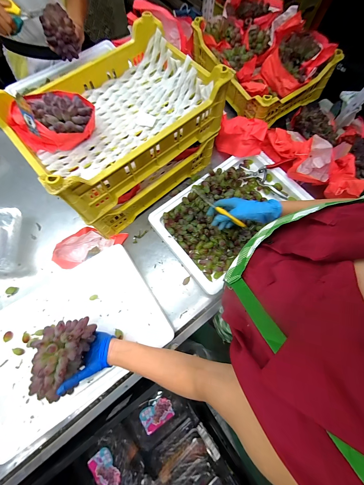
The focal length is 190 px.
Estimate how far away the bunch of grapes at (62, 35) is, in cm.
56.7
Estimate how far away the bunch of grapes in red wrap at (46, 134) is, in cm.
42.5
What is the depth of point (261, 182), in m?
0.597
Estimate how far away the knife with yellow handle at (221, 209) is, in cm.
46.1
